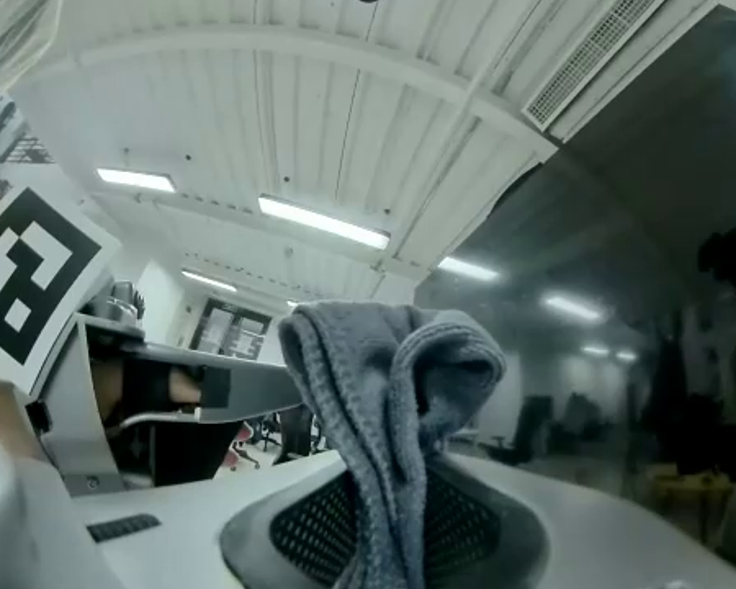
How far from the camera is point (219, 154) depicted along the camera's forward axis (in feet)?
6.914

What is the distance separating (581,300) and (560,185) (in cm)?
23.9

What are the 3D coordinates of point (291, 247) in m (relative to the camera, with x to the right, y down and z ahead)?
(-1.053, -0.658, 3.395)

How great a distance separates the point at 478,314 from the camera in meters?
0.546

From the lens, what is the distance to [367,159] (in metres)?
1.906

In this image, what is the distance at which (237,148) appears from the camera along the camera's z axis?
79.58 inches

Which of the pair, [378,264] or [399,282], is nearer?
[378,264]

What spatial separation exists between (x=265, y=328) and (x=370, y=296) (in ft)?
7.644

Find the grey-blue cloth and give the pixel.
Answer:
[385,383]

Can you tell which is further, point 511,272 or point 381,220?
point 381,220

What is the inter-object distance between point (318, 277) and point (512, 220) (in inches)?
144.44

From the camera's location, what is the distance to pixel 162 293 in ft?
13.246

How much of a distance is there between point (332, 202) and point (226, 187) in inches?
49.67

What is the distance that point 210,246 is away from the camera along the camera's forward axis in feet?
12.758

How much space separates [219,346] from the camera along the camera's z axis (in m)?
4.626

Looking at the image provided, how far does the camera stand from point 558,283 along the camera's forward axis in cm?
33.8

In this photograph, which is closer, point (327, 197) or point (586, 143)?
point (586, 143)

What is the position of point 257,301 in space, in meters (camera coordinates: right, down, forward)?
(-2.233, 0.112, 4.818)
